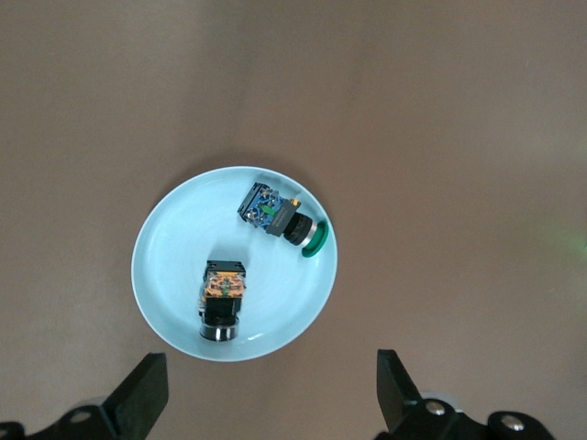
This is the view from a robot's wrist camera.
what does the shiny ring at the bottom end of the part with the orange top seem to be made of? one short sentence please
it looks like it's made of silvery metal.
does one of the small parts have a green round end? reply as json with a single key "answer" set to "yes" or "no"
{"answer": "yes"}
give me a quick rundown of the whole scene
a round light blue plate sits on a plain brownish surface with two small switch-like parts on it, one with a green end and one with an orange section. black gripper fingers poke in from the two bottom corners.
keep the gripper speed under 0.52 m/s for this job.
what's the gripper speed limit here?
0.52 m/s
Roughly how far is the orange switch at [223, 300] from the light blue plate at [174, 247] in the actual scene?
The real-world distance between the orange switch at [223, 300] and the light blue plate at [174, 247] is approximately 6.3 centimeters.
